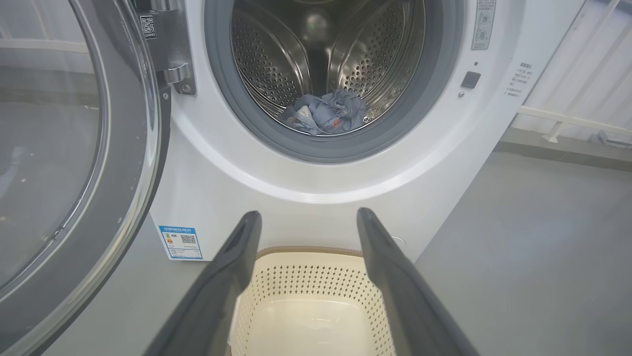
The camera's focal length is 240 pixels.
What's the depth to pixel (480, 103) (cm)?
34.8 cm
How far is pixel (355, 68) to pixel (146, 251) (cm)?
64.4 cm
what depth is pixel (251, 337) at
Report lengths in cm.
42.2 cm
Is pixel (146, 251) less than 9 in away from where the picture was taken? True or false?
false
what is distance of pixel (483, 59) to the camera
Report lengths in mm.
316 mm
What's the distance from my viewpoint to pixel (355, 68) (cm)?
58.3 cm
